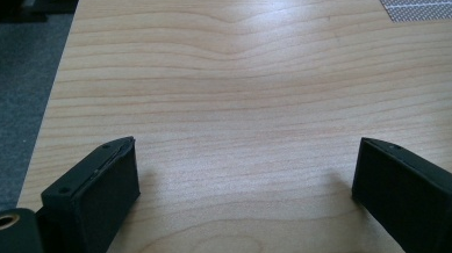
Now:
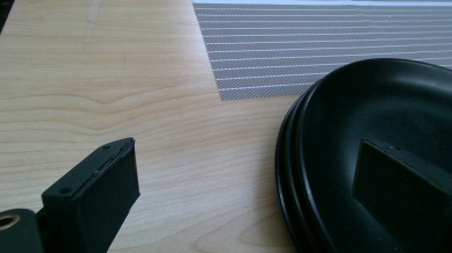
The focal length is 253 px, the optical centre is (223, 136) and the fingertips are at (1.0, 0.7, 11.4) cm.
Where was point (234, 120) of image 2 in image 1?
[419, 47]
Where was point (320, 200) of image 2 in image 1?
out of view
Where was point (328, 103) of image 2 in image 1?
out of view
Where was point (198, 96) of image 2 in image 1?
[357, 16]
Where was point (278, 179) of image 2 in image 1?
out of view
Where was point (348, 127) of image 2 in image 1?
out of view
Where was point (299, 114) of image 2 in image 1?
out of view
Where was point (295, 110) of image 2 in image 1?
out of view
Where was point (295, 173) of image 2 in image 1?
out of view
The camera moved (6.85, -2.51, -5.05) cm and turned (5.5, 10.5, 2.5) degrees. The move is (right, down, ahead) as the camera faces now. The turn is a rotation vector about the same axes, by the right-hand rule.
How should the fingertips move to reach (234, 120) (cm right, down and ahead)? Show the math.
In image 1: (419, 47)
Lens distortion: small
With the camera's turn undone = (419, 47) rotated by (-5.5, -10.5, -2.5) degrees = (346, 75)
Disparity in x = 346 - 234 = 112 px
Pixels from centre = 346 - 223 = 123 px
Depth = (focal length * move right - pixels from centre * move ahead) / disparity = (253 * 6.85 - 123 * (-5.05)) / 112 = (1733.05 - (-621.15)) / 112 = 2354.2 / 112 = 21.0 cm
Right of the camera = (x - centre x) * depth / focal length = (234 - 223) * 21.0 / 253 = 0.9 cm
Down from the camera = (y - centre y) * depth / focal length = (120 - 136) * 21.0 / 253 = -1.3 cm
Offset = (right, down, depth) - fingertips = (0.9, -1.3, 21.0) - (1.0, 0.7, 11.4) = (-0.1, -2.0, 9.6) cm
Would the fingertips close on that exact spot? no
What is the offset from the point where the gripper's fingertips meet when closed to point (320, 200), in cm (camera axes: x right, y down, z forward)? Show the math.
In image 1: out of view, so can't triangulate
Depth: about 13.0 cm
Right of the camera = (x - centre x) * depth / focal length = (320 - 223) * 13.0 / 253 = 5.0 cm
Down from the camera = (y - centre y) * depth / focal length = (200 - 136) * 13.0 / 253 = 3.3 cm
Offset = (right, down, depth) - fingertips = (5.0, 3.3, 13.0) - (1.0, 0.7, 11.4) = (4.0, 2.6, 1.6) cm
Would the fingertips close on that exact spot? no
